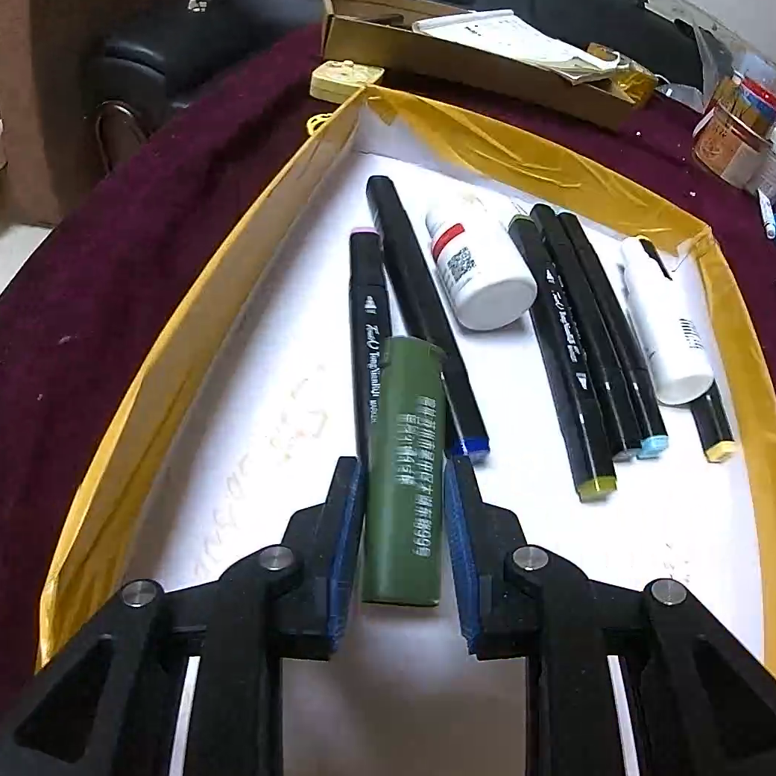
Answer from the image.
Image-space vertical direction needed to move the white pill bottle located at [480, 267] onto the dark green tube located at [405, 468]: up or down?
down
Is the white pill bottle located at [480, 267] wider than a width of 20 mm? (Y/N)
Y
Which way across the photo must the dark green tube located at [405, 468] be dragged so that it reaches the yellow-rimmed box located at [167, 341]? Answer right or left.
left
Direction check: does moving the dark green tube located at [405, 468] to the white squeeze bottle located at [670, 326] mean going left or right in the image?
right
